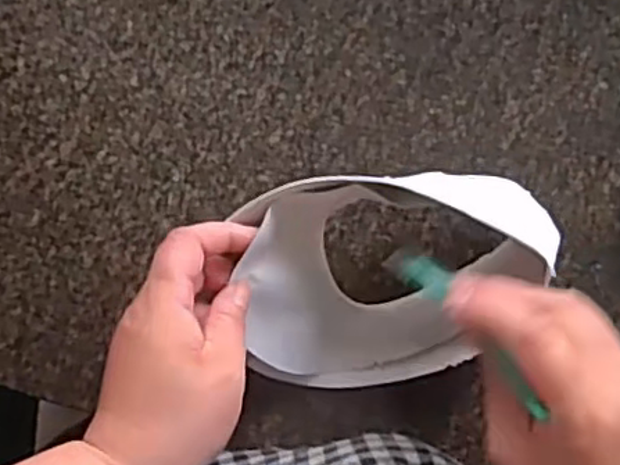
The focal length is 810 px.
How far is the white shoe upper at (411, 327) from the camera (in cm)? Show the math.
Endpoints: (234, 279), (561, 245)
Real size ≈ 17.5 cm
Apparent size = sqrt((561 - 234)^2 + (279 - 245)^2) = 329 px
Distance = focal length * real size / apparent size = 810 * 17.5 / 329 = 43.1 cm
